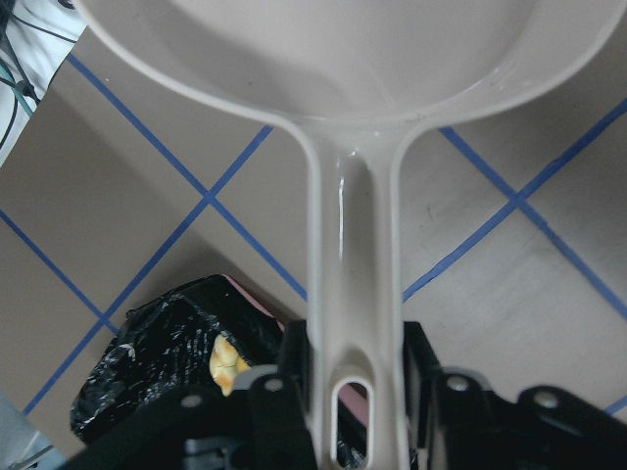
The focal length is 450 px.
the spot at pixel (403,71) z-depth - 207 mm
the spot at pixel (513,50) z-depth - 192 mm
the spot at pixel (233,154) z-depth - 514 mm
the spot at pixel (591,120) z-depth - 429 mm
